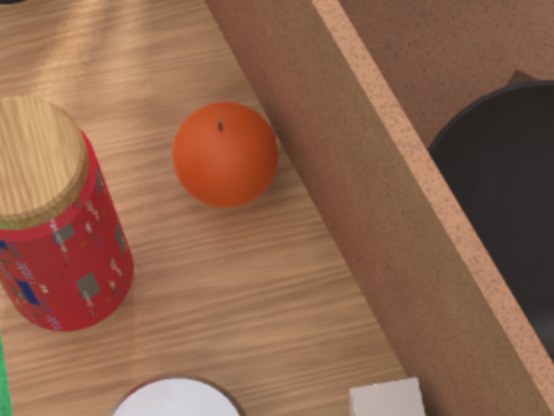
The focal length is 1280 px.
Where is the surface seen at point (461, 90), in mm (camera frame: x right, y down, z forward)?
(117, -74, 814)

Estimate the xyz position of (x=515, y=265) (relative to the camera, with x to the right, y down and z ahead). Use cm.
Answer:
(14.0, 3.4, 74.9)

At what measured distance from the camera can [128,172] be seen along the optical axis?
2.629ft

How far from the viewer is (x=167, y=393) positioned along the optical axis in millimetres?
698

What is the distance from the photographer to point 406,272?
628 mm

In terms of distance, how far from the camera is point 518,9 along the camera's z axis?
83.9cm

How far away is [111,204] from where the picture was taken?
695 millimetres

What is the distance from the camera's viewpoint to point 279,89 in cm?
73.9

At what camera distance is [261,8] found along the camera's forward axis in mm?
697

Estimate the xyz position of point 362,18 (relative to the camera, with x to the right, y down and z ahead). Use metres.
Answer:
(0.056, -0.124, 0.842)

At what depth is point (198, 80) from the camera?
82.9 cm

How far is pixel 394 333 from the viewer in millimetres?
716
